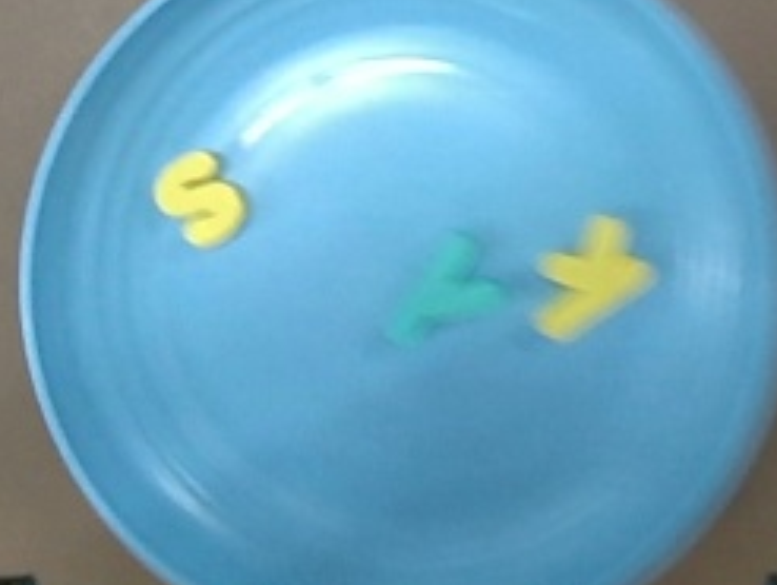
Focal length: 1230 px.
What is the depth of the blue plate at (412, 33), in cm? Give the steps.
True size ≈ 19.8 cm
Edges: (89, 497), (728, 70)
Size in the image = √((728 - 89)² + (497 - 70)²) = 769 px
Depth = focal length × true size / size in the image = 1230 × 19.8 / 769 = 31.7 cm
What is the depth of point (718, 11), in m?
0.339
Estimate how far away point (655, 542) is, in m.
0.327
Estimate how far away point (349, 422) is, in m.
0.334
